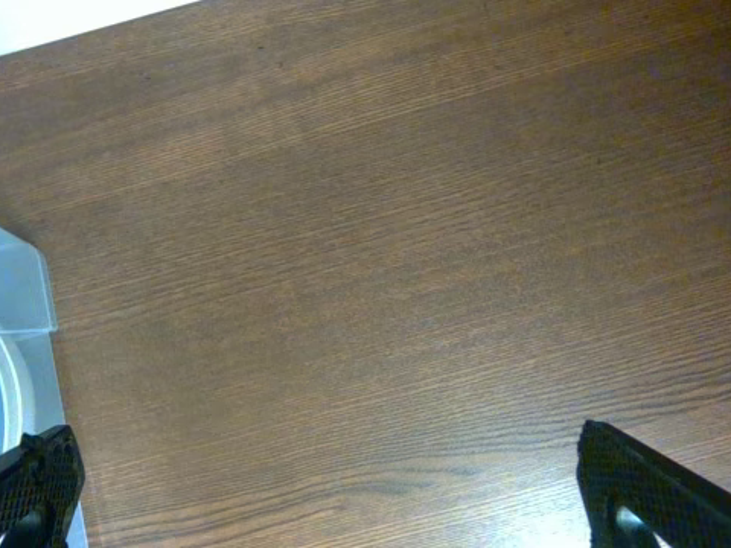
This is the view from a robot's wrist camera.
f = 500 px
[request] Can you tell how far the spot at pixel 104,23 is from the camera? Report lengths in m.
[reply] 0.395
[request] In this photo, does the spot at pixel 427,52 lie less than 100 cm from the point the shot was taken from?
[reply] Yes
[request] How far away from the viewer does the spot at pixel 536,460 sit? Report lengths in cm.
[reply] 36.3
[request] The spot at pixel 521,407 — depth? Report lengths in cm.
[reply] 36.8
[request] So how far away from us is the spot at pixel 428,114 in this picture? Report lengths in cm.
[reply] 40.0
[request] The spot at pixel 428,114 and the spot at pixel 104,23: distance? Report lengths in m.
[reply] 0.284
